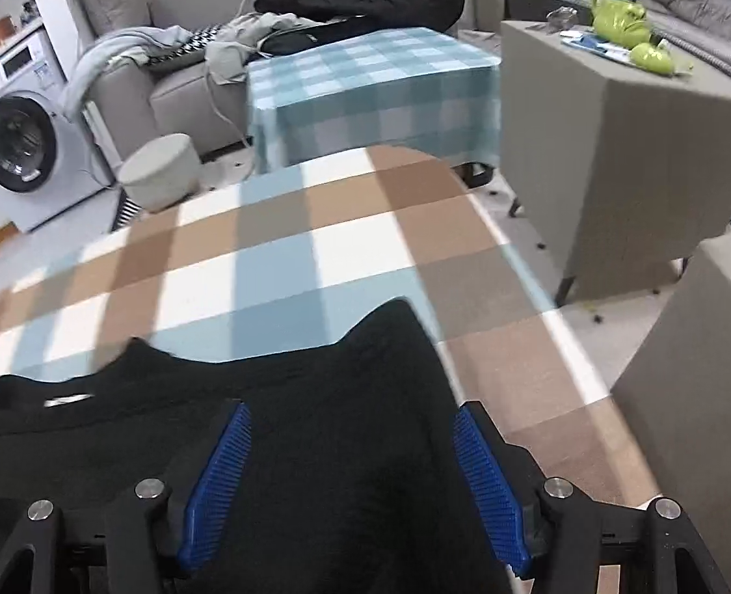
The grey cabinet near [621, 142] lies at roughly 47.5 cm from the camera.
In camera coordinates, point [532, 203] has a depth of 78.1 cm.
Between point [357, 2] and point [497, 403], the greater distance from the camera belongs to point [357, 2].
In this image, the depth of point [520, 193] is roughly 83.3 cm.
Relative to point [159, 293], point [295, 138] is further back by 58.3 cm.
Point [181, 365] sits 23.7 cm from the camera.
